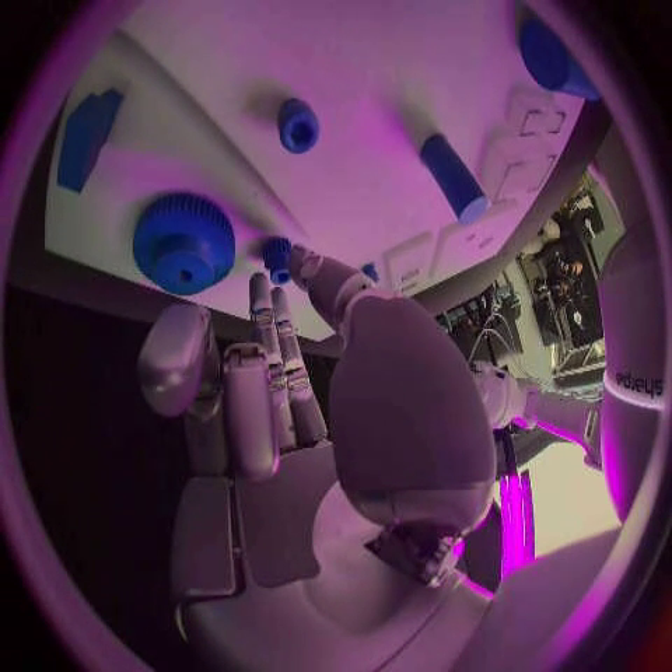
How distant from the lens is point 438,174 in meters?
0.068

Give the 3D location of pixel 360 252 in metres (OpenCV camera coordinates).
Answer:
(0.026, -0.059, 0.161)

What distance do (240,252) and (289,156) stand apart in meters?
0.069

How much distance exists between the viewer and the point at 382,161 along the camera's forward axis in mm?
80

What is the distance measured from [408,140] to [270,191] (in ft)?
0.239

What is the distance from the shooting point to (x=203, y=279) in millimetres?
91

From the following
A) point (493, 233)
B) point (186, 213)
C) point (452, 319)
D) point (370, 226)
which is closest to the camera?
point (186, 213)

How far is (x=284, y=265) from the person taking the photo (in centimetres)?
11.3

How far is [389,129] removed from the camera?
0.209ft

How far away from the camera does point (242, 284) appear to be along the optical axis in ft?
0.481

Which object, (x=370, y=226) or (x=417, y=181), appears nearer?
(x=417, y=181)

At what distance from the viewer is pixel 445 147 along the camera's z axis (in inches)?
2.51

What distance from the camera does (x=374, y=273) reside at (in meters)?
0.184

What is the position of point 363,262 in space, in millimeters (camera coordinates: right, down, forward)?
(31, -57, 178)

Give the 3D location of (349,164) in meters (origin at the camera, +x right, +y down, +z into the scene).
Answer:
(0.009, -0.067, 0.078)

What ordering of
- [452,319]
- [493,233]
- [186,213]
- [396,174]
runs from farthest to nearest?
[452,319] → [493,233] → [396,174] → [186,213]

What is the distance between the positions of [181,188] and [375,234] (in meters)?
0.135

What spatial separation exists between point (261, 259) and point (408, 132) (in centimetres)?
11.4

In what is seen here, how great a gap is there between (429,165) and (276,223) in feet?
0.297

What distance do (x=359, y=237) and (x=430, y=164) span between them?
7.5 centimetres

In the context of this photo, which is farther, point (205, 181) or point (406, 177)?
point (406, 177)

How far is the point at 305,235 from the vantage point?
12.3cm

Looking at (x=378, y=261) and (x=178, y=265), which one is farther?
(x=378, y=261)
